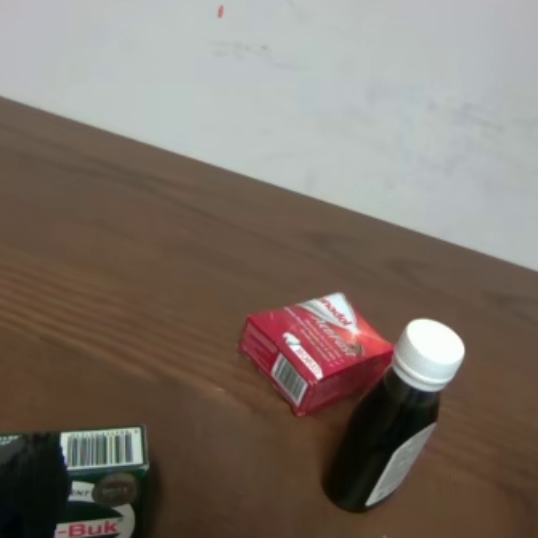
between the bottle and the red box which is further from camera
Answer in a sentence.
The red box lies farther out.
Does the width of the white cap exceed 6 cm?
No.
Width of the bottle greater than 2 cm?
Yes.
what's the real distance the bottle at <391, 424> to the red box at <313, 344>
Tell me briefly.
Roughly 9.2 cm.
